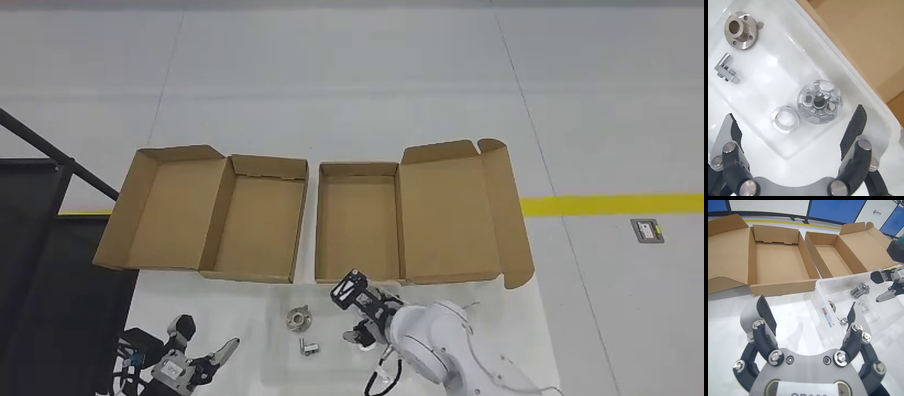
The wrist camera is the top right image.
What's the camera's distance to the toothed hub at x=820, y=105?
16.8 cm.
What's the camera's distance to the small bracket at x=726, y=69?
21.3 cm.
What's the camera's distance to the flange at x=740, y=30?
18.2 cm.
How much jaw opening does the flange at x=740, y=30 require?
Maybe 5.5 cm.
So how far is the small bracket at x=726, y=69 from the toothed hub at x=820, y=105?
Roughly 18.1 cm.
